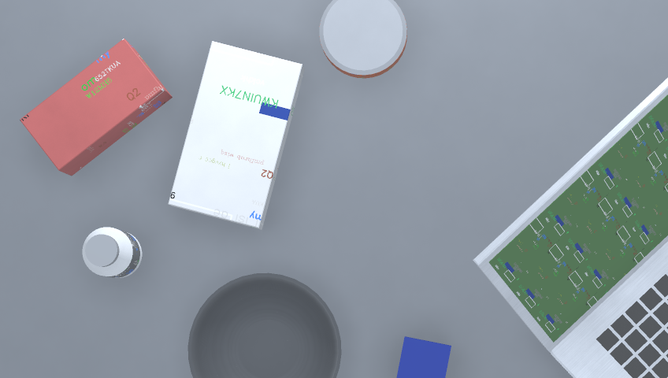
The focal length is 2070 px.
Input: What distance separates the can at x=363, y=36 from the camera? Tell me briefly.
Output: I'd estimate 2.00 meters.
Input: How far into the scene is the bottle at x=112, y=253, counting from the camera? Tell me briefly.
Output: I'd estimate 1.92 meters.
Input: What's the depth to the spot at pixel x=455, y=292? Tell me briefly.
Output: Somewhere near 2.02 meters.
Input: What's the camera's distance to the box at x=96, y=108? Tell me briefly.
Output: Maybe 1.97 meters.
Input: what depth is the spot at pixel x=183, y=113 at
Tell me briefly.
Output: Looks like 2.04 meters.
Input: Next, the distance between the can at x=363, y=36 and the box at x=96, y=108. Tell me briefly.
Output: approx 0.27 meters
